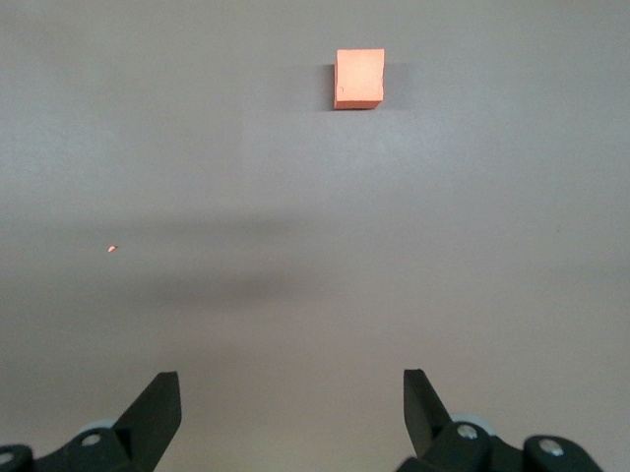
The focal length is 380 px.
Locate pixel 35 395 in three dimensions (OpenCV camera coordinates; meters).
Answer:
(-0.457, 0.257, 0.612)

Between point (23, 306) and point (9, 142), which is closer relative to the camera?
point (9, 142)

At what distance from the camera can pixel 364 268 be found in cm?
57.4

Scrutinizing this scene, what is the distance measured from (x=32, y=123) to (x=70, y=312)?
28.5 cm

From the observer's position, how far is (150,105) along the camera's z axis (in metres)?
0.535

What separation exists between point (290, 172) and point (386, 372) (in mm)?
346

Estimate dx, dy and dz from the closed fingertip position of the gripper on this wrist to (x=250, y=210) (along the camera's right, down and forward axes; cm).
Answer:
(-8.7, -9.9, 39.6)

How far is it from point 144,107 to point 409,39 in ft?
1.255

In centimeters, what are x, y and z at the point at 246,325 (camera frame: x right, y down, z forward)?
(-11.0, 13.7, 59.1)

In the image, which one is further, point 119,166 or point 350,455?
point 350,455

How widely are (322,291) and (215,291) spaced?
16.4cm

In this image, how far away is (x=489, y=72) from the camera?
0.525 metres

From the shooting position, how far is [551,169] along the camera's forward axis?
1.794 ft

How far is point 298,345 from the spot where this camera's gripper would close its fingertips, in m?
0.446

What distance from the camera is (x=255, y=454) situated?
0.630m

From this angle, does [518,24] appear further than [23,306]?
No

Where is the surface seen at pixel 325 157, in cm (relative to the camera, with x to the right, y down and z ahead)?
(1.1, -11.4, 54.7)

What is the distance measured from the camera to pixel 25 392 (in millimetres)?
611

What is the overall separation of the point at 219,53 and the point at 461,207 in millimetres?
407

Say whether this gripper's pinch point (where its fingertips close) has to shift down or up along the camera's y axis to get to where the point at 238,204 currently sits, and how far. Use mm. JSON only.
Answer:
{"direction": "up", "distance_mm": 109}

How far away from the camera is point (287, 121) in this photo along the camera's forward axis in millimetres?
538

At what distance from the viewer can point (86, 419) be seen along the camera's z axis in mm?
619

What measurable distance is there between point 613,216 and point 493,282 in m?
0.198

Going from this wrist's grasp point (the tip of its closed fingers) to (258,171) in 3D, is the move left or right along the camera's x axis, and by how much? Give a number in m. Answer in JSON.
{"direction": "left", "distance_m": 0.074}

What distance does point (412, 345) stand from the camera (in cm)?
59.5
